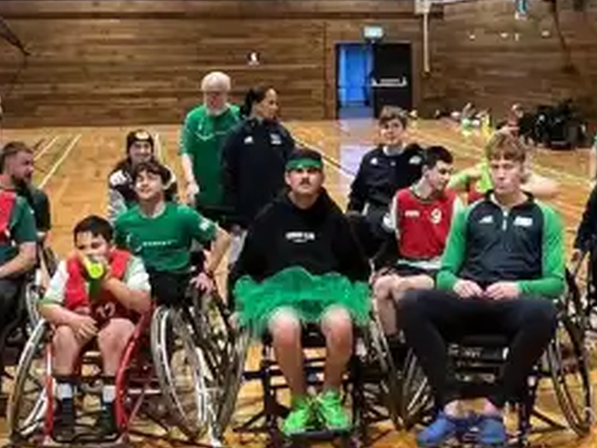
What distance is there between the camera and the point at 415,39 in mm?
27623

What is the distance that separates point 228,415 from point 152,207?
102 centimetres

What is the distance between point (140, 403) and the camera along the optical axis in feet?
17.0

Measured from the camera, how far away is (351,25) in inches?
1080

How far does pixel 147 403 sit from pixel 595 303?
2.29 meters

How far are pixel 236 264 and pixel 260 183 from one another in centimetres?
162

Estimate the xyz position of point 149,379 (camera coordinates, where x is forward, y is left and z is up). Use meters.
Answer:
(5.45, 0.60, -0.63)

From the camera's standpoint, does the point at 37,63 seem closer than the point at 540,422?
No

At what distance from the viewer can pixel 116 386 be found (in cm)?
499

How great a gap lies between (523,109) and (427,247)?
54.2ft

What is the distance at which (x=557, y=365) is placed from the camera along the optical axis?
190 inches

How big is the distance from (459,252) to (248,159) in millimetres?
2044

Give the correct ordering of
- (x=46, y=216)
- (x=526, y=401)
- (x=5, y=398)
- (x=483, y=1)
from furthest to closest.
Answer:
(x=483, y=1) → (x=46, y=216) → (x=5, y=398) → (x=526, y=401)

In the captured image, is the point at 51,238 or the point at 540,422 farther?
the point at 51,238

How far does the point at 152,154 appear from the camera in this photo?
6.25 metres

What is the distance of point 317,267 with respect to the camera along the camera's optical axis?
203 inches

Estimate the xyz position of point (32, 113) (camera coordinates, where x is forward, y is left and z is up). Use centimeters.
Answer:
(2685, 530, 225)

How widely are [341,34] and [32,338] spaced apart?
22.9 metres

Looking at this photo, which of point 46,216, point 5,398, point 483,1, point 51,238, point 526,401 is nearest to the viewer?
point 526,401

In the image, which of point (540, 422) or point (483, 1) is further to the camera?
point (483, 1)

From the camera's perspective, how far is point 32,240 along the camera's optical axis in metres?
5.96

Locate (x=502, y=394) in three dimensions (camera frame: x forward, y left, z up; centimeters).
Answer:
(480, -76, -64)

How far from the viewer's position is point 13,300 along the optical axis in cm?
561
